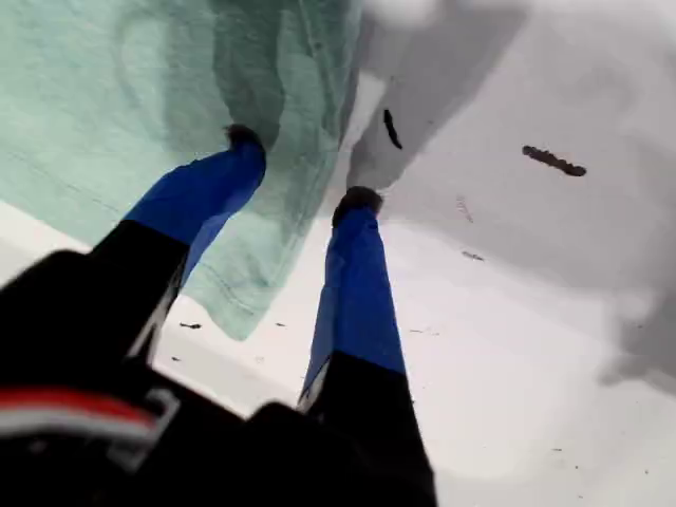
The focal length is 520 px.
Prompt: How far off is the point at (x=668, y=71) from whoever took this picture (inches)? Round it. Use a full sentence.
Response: From the lens, the point at (x=668, y=71) is about 5 inches away.

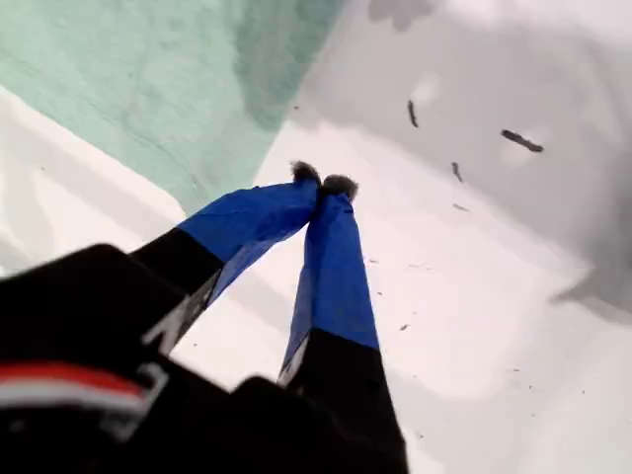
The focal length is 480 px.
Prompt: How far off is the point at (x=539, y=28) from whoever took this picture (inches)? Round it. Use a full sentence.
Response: From the lens, the point at (x=539, y=28) is about 6 inches away.

